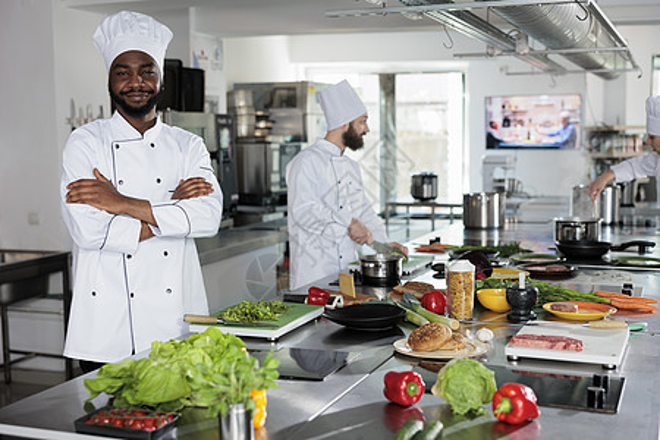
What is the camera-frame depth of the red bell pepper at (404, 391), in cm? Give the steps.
Edges: (383, 388), (425, 388)
Physical size across the line of sight ≈ 9.1 cm
Size in pixels = 425 - 383 = 42 px
Focal length ≈ 800 px
Distance = focal length × physical size / size in pixels = 800 × 9.1 / 42 = 173.3 cm
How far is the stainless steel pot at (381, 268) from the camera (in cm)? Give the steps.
Edges: (359, 270), (402, 270)
Physical size across the line of sight ≈ 17.5 cm
Size in pixels = 402 - 359 = 43 px
Distance = focal length × physical size / size in pixels = 800 × 17.5 / 43 = 325.6 cm
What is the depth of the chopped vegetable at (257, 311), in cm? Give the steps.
Edges: (218, 312), (287, 310)
Physical size across the line of sight ≈ 21.0 cm
Size in pixels = √((287 - 218)² + (312 - 310)²) = 69 px
Distance = focal length × physical size / size in pixels = 800 × 21.0 / 69 = 243.5 cm
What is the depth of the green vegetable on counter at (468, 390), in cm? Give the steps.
Edges: (446, 363), (488, 403)
Physical size across the line of sight ≈ 12.3 cm
Size in pixels = √((488 - 446)² + (403 - 363)²) = 58 px
Distance = focal length × physical size / size in pixels = 800 × 12.3 / 58 = 169.7 cm
